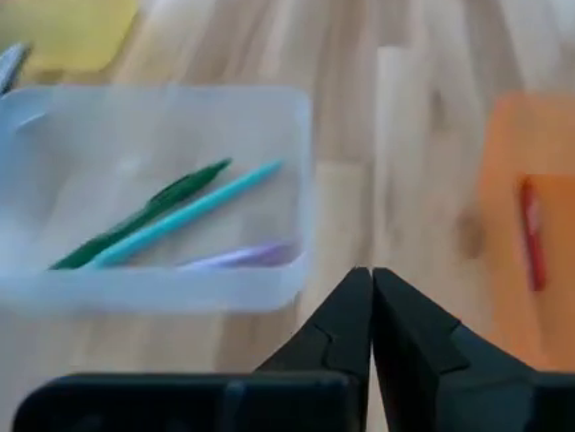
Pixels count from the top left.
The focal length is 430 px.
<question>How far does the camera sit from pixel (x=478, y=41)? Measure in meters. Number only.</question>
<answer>0.390</answer>
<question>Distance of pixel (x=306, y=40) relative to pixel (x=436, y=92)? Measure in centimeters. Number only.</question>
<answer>13.1</answer>
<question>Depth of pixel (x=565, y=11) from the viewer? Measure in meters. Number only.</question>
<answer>0.415</answer>
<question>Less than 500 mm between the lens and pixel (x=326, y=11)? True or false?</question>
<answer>True.</answer>
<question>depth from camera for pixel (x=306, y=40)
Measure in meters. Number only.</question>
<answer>0.400</answer>
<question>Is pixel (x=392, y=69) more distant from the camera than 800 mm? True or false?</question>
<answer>False.</answer>
